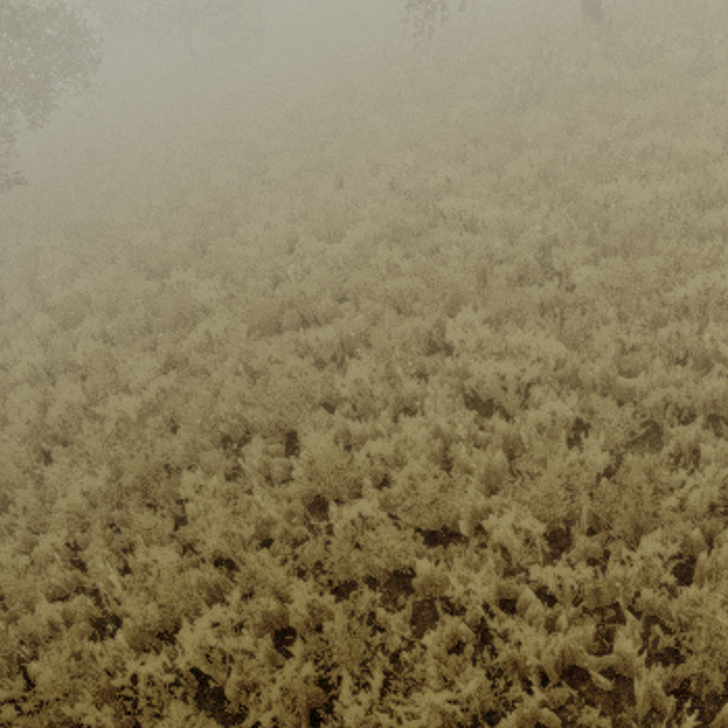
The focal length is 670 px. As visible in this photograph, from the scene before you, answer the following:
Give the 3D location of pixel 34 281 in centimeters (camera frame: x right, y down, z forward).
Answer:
(-694, -167, 1397)

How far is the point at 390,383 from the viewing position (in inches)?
302

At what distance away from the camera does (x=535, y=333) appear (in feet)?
24.8

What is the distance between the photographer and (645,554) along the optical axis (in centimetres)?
464

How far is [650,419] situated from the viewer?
630 centimetres

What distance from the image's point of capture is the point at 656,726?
3.95m

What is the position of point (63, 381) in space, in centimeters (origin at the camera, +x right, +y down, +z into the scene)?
(-404, 25, 874)

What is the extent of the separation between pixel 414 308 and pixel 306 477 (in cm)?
317

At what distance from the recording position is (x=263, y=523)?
6071mm

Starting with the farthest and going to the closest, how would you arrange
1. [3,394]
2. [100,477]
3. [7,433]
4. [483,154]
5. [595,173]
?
[483,154], [595,173], [3,394], [7,433], [100,477]

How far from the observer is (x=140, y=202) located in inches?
646

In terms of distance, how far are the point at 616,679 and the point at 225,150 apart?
16421 mm

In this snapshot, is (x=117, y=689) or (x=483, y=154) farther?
(x=483, y=154)

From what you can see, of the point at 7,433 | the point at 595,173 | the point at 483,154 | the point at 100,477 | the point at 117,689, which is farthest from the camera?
the point at 483,154

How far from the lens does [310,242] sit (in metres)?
10.9

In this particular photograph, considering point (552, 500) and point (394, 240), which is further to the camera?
point (394, 240)

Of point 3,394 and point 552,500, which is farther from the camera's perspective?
point 3,394

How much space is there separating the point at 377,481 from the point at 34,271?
10609 millimetres

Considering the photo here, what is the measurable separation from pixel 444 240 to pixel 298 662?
689 cm

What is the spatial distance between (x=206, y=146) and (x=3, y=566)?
44.8 ft

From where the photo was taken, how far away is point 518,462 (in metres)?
5.91

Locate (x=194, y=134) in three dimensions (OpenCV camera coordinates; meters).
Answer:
(-4.85, -6.31, 19.83)

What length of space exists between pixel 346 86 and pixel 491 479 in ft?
53.7
